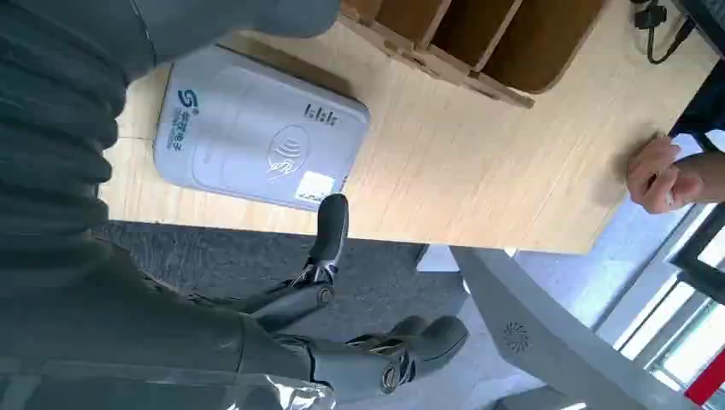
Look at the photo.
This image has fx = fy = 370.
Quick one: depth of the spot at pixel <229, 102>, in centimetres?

It's roughly 21.9 cm from the lens.

